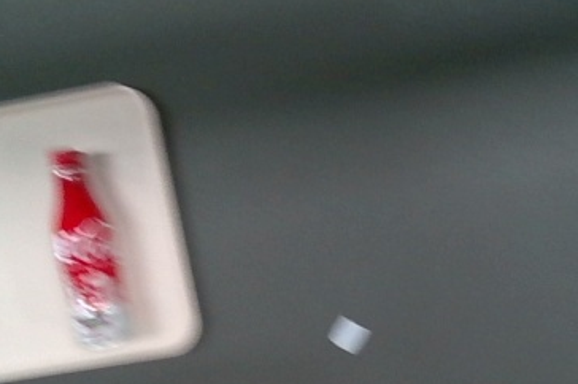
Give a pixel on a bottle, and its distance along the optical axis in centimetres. (x=86, y=249), 57.1 cm
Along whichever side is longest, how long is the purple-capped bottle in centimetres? no purple-capped bottle in this image
